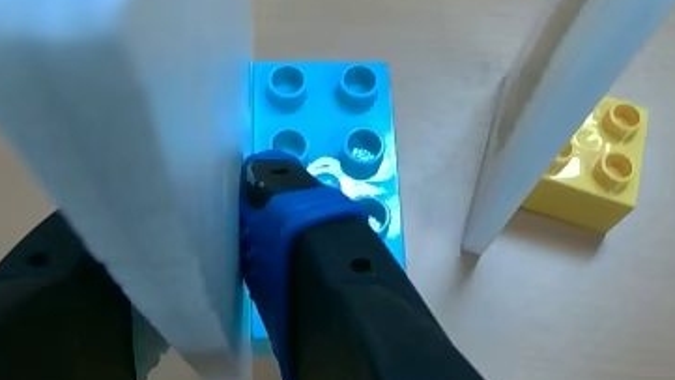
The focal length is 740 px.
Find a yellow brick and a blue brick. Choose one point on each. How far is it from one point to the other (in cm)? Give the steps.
Yellow brick: pixel (588, 161), depth ≈ 19.9 cm
Blue brick: pixel (324, 135), depth ≈ 16.3 cm
Offset across the image ≈ 7.4 cm
Depth offset = 19.9 - 16.3 = 3.6 cm
Total distance = sqrt(offset across the image^2 + depth offset^2) = sqrt(7.4^2 + 3.6^2) = 8.2 cm
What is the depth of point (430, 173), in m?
0.225
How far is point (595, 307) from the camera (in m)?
0.207
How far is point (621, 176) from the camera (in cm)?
19.6
